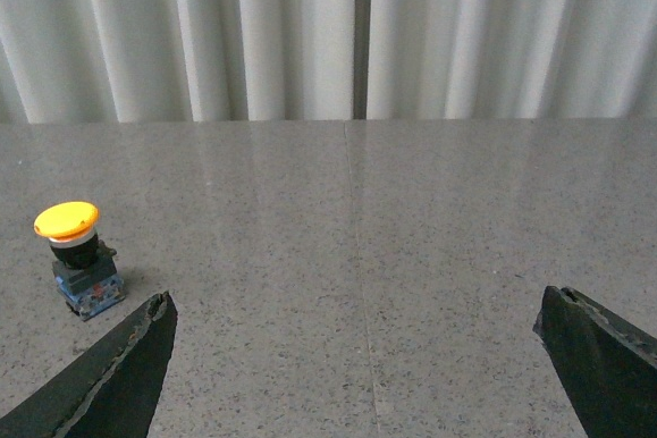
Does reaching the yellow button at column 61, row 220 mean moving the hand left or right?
Left
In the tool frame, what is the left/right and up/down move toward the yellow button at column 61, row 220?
Left by 0.166 metres, then down by 0.084 metres
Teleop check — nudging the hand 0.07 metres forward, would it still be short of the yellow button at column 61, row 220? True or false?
True
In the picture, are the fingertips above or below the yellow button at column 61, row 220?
Below
